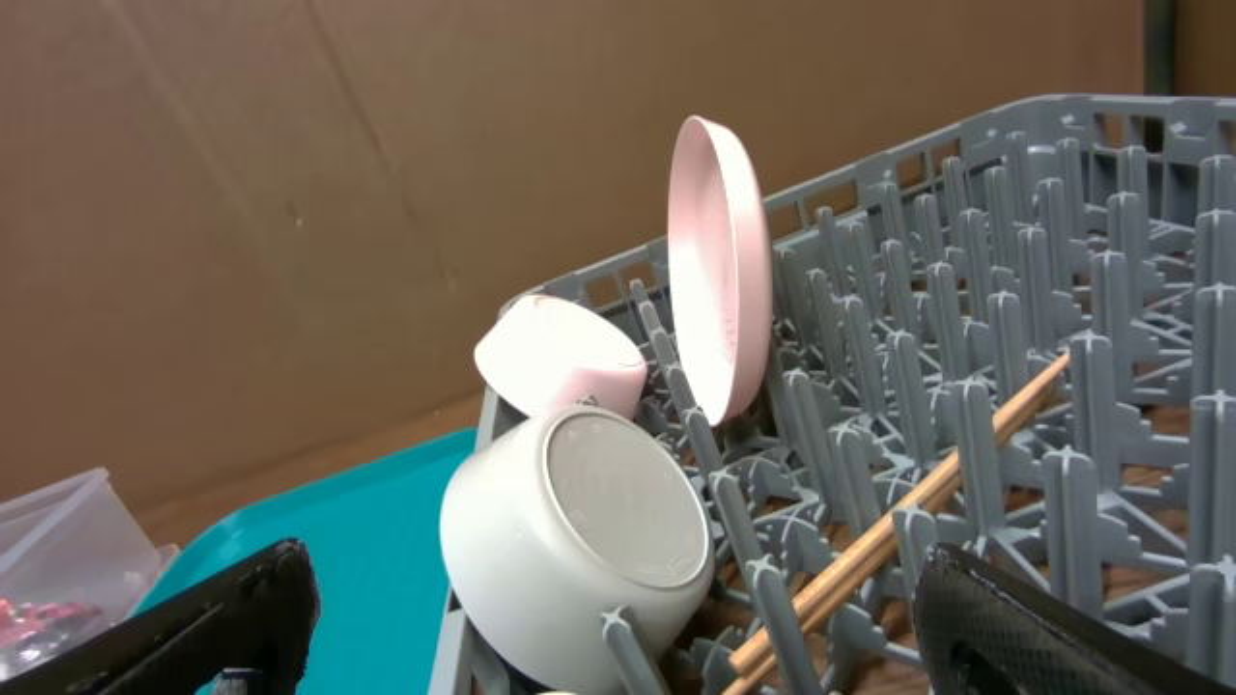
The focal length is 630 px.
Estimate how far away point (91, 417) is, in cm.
65.4
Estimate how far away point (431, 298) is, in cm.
61.3
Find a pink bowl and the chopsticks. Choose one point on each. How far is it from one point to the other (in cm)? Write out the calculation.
Pink bowl: pixel (561, 360), depth ≈ 38.2 cm
Chopsticks: pixel (927, 491), depth ≈ 26.5 cm
Difference across the image ≈ 17.4 cm
Depth difference = 38.2 − 26.5 = 11.7 cm
Straight-line distance = √(difference across the image² + depth difference²) = √(17.4² + 11.7²) = 21.0 cm
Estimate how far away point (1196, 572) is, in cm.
20.5
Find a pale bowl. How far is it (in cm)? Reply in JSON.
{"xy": [578, 522], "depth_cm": 22.5}
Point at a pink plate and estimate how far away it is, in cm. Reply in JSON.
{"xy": [711, 259], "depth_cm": 43.1}
